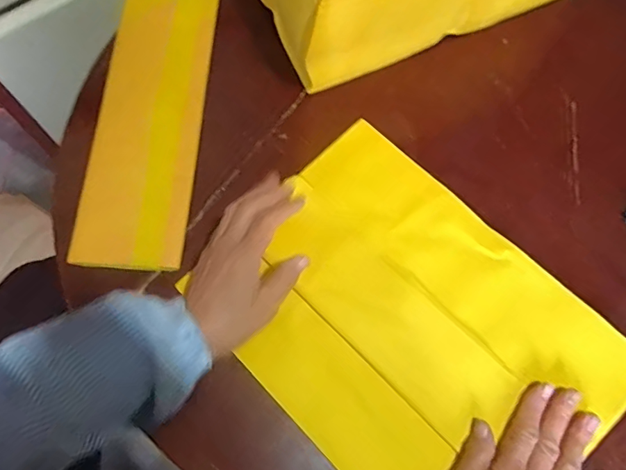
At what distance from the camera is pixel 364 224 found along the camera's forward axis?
49.2 centimetres

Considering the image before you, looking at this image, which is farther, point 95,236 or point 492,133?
point 492,133

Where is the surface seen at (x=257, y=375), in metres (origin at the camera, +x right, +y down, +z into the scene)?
(-0.054, 0.130, 0.449)

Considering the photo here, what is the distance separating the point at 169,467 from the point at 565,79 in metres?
0.858

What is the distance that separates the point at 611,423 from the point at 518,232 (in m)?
0.190

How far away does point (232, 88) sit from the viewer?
542 mm

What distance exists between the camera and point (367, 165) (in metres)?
0.508

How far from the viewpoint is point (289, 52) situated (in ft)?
1.804

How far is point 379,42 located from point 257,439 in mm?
410

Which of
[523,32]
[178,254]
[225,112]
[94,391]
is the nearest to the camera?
[94,391]

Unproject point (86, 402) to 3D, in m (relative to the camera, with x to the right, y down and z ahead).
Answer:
(-0.161, 0.119, 0.330)

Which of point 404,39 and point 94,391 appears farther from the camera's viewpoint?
point 404,39

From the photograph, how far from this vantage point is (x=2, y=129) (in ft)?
3.606

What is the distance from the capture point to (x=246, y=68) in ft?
1.822

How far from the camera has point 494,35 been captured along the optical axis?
1.958 ft

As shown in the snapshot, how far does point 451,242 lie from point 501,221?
76 mm

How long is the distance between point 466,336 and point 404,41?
31.5cm

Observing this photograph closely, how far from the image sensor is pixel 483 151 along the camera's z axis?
56.3cm

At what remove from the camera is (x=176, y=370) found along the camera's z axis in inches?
14.45

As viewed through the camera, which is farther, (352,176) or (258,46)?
(258,46)

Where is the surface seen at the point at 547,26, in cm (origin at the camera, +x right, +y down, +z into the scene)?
(27.0, -24.4, 59.3)

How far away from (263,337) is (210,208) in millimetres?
147

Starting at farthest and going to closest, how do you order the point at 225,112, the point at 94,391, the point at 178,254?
the point at 225,112 → the point at 178,254 → the point at 94,391
